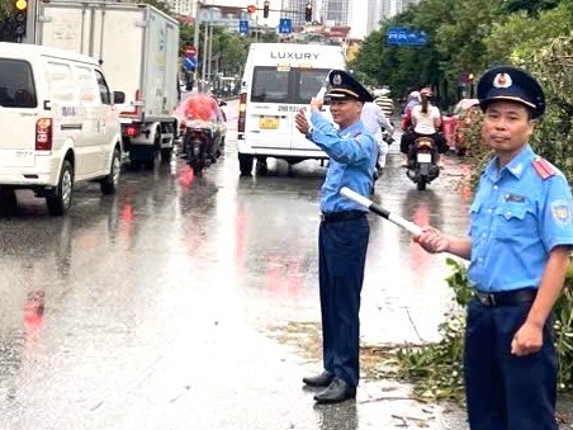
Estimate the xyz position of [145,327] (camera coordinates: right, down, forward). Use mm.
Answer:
(-1011, 807, 9191)

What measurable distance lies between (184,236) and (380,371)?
6782 millimetres

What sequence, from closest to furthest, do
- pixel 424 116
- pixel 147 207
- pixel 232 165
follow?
pixel 147 207 → pixel 424 116 → pixel 232 165

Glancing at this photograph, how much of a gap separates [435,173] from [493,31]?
21954mm

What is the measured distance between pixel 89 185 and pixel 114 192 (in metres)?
1.73

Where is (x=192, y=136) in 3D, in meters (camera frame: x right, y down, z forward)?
(-1.77, -1.47, 24.13)

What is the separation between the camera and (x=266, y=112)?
24306 millimetres

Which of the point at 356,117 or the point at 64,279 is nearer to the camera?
the point at 356,117

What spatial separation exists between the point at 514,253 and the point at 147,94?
20.1m

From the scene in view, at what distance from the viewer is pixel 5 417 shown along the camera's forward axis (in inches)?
261

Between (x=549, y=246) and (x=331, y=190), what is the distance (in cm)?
254

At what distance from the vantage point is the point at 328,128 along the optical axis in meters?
7.12

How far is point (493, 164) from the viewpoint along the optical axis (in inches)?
204

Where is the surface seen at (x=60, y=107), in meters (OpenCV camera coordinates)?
(-2.78, -1.32, 15.86)

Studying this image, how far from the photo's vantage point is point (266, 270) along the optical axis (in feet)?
40.3

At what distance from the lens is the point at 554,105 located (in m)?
14.6

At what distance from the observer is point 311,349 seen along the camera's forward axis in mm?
8676

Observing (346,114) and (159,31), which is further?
(159,31)

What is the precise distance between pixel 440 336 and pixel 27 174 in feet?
24.6

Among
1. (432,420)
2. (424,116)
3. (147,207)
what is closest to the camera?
(432,420)

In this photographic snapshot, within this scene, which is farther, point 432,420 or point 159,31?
point 159,31

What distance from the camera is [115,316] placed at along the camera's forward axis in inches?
378

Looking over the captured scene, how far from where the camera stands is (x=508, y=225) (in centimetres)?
499
